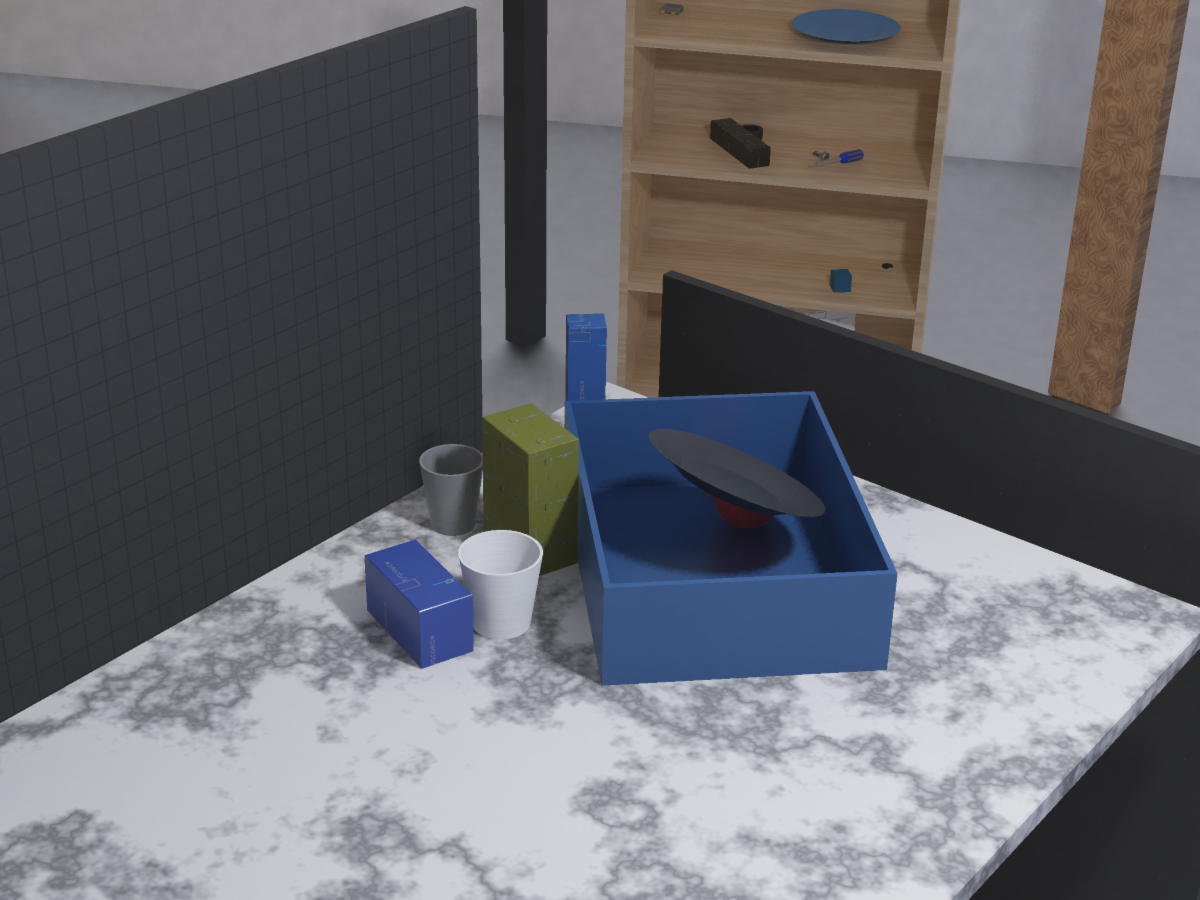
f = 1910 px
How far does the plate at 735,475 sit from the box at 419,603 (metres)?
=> 0.42 m
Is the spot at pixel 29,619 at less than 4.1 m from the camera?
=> yep
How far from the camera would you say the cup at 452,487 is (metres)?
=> 2.17 m
